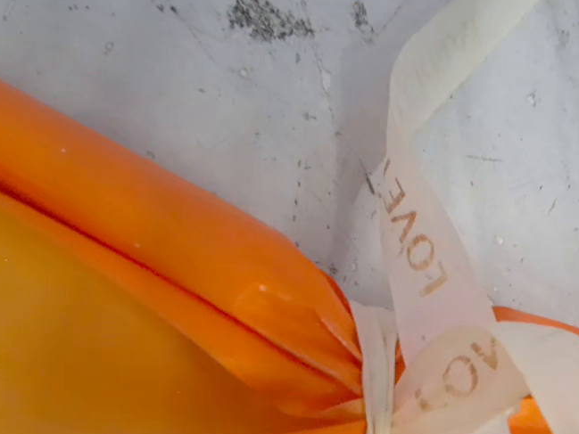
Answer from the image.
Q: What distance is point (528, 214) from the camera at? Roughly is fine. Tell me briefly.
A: The z-distance from the camera to point (528, 214) is 8 inches.
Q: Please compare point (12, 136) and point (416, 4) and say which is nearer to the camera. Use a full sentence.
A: Between point (12, 136) and point (416, 4), the lens is nearest to point (12, 136).
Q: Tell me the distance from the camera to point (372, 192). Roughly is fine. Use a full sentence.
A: Relative to the camera, point (372, 192) sits at a depth of 8 inches.
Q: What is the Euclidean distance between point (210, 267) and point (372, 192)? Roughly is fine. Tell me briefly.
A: The Euclidean distance from point (210, 267) to point (372, 192) measures 3 inches.
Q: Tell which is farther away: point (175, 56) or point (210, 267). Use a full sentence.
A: In terms of distance to the camera, between point (175, 56) and point (210, 267) the larger belongs to point (175, 56).
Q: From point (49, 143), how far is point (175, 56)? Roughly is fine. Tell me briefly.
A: The 3D distance between point (49, 143) and point (175, 56) comes to 3 inches.
